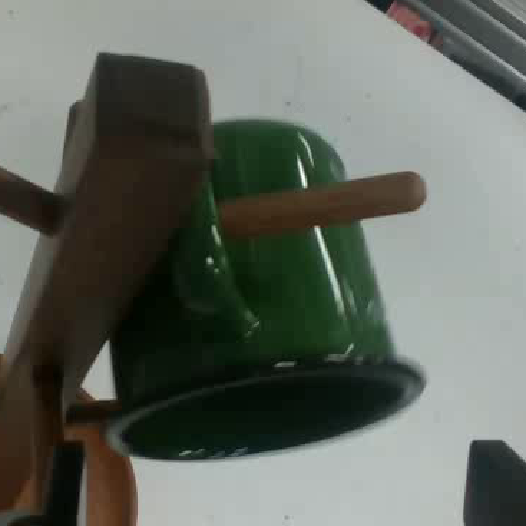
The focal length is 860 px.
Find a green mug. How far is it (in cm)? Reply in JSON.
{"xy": [251, 347], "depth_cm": 20.3}
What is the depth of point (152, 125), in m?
0.160
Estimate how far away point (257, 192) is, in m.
0.213
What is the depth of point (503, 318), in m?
0.580
